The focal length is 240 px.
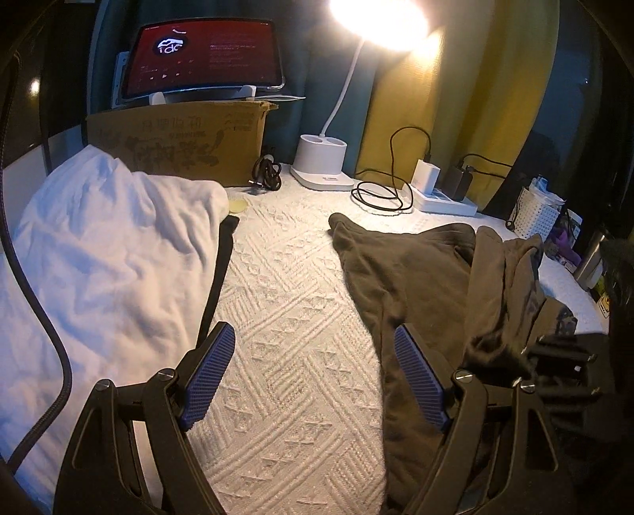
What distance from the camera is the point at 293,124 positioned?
1.301 feet

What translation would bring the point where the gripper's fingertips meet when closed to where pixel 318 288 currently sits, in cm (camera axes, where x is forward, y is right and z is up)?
(9.2, 0.1, 1.0)

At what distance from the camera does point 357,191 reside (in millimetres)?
419

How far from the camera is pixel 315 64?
1.034ft

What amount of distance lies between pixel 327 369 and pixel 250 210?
0.219 m

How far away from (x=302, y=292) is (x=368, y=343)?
7.3cm

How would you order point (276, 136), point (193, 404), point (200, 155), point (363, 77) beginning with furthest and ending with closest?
point (276, 136)
point (363, 77)
point (200, 155)
point (193, 404)

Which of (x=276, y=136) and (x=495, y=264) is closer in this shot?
(x=495, y=264)

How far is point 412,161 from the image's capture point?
17.09 inches

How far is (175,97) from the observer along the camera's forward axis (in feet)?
0.769

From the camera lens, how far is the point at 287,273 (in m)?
0.229

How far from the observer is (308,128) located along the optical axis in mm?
408

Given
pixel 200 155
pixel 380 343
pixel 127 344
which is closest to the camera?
pixel 127 344

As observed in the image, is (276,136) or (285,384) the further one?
(276,136)

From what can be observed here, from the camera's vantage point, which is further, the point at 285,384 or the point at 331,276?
the point at 331,276

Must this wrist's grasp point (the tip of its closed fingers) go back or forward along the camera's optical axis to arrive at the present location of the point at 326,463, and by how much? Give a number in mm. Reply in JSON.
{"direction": "back", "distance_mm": 21}

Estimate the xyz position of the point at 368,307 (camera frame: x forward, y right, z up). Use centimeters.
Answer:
(20.9, 4.5, -4.0)

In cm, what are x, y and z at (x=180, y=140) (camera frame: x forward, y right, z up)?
(26.2, -18.5, 16.3)

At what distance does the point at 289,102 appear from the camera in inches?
14.19

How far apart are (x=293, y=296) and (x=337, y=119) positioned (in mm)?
349

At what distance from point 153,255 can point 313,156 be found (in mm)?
312

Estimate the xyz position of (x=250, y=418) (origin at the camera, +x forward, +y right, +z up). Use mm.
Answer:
(124, -41, -97)

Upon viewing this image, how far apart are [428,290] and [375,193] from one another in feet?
0.846

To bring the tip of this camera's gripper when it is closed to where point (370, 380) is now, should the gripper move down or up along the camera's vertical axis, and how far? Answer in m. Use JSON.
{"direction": "down", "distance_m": 0.052}

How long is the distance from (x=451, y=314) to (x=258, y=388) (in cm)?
18.6

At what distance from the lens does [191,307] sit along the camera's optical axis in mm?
154

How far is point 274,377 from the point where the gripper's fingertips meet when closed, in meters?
0.055
